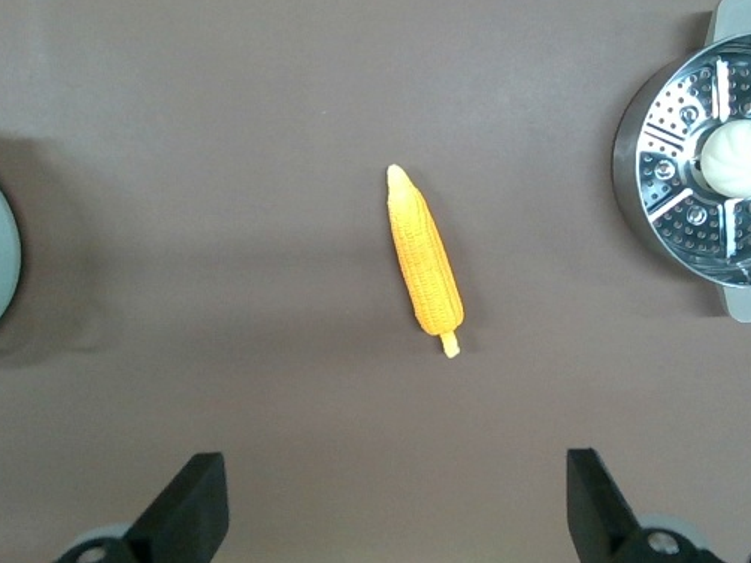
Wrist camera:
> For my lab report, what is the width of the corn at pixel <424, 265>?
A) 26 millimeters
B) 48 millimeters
B
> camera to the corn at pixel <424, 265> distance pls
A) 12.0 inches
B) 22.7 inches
B
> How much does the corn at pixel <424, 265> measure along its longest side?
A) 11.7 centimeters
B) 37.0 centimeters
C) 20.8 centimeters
C
